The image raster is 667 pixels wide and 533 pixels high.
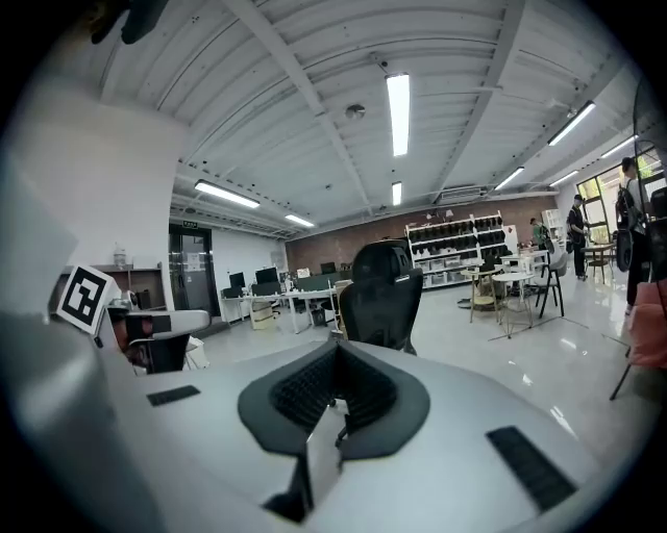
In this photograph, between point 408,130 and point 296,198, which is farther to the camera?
point 296,198

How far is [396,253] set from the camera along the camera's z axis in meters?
0.61

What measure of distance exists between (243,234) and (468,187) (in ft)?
22.99

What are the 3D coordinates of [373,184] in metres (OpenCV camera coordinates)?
(0.843, -1.913, 3.509)

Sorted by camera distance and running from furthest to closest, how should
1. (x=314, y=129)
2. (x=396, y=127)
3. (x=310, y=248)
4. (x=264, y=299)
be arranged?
(x=310, y=248) > (x=264, y=299) > (x=314, y=129) > (x=396, y=127)

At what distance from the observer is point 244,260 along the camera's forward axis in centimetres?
448.9

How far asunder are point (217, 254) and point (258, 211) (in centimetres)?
167.9

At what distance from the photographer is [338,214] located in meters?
5.00

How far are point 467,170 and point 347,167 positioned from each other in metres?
3.04

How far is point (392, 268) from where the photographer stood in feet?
2.02

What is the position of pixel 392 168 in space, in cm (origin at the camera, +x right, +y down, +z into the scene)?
(111.3, -199.2, 287.8)

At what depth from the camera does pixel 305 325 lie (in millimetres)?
3191

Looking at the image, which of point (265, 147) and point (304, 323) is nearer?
point (265, 147)

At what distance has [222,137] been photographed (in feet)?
4.60

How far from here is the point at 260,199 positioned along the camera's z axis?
3.11 metres

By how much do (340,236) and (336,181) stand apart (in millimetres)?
2218

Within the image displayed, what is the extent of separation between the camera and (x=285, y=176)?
262.4 cm

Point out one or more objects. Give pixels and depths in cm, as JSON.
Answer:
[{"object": "chair", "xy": [380, 295], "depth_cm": 61.9}]
